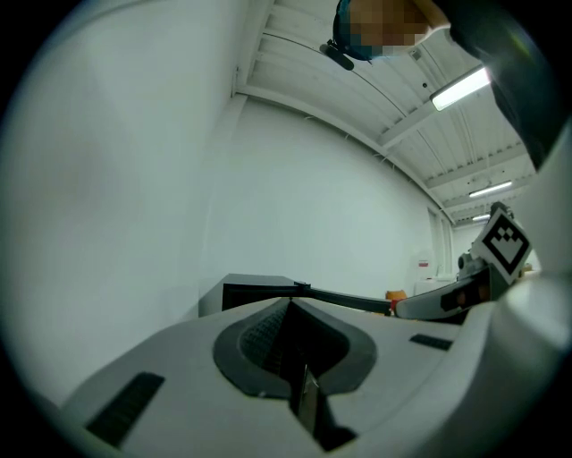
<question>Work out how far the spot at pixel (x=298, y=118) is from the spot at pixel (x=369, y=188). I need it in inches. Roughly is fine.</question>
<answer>approx 43in</answer>
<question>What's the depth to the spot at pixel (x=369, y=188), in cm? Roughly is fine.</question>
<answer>The depth is 138cm.</answer>
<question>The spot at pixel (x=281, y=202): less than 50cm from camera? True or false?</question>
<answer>False.</answer>
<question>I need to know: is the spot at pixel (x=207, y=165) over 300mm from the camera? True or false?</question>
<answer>True.</answer>
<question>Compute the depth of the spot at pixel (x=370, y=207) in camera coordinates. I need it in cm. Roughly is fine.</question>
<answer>Maybe 133cm.</answer>
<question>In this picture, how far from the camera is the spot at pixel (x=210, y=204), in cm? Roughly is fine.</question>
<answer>Approximately 79cm.</answer>
